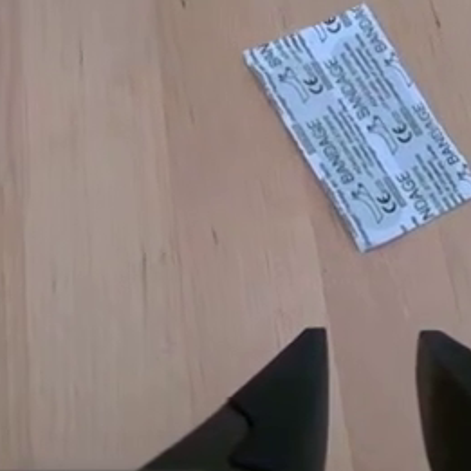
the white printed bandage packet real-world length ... 9.0 centimeters
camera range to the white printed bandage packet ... 22.1 centimeters
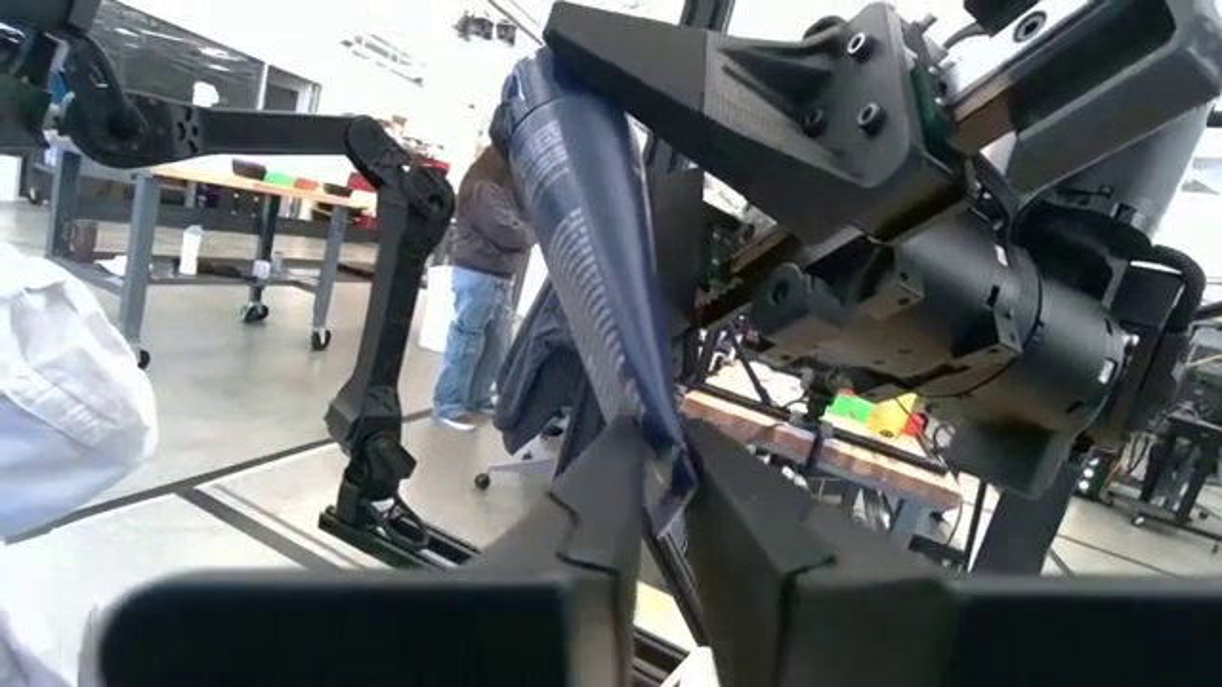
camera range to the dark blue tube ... 13.3 centimeters
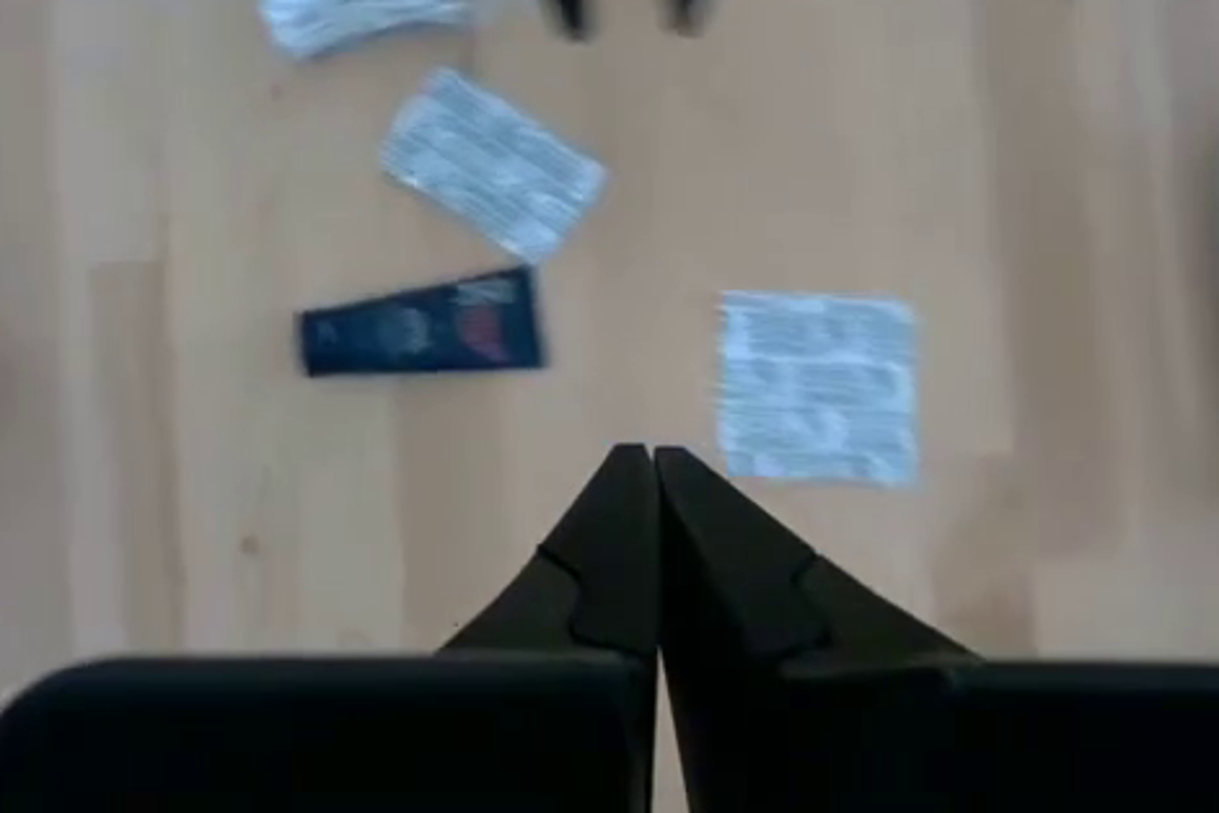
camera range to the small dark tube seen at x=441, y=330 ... 35.7 centimeters
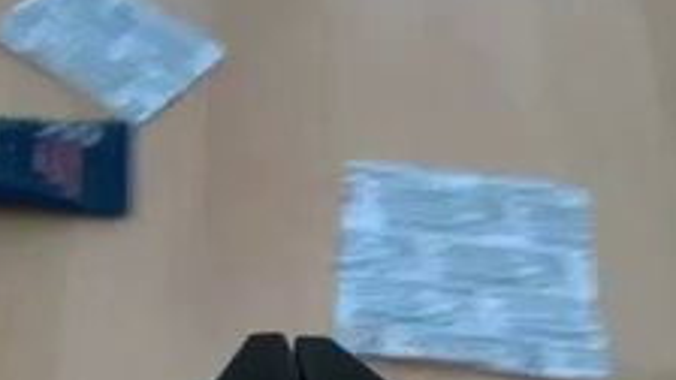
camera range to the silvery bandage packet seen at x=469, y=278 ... 34.8 centimeters
